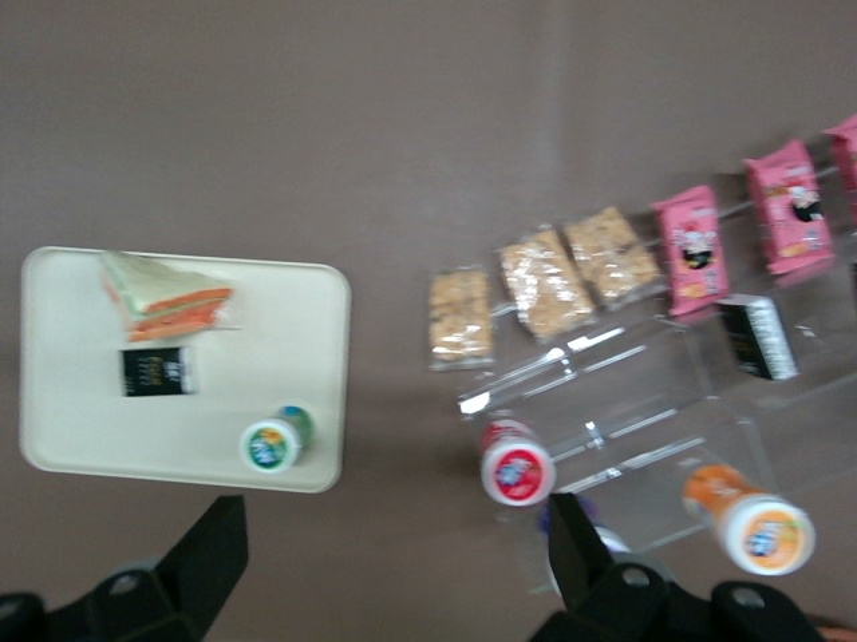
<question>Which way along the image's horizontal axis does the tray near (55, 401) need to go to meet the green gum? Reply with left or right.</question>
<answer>Right.</answer>
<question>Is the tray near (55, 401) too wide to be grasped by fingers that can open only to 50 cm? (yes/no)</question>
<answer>No.</answer>
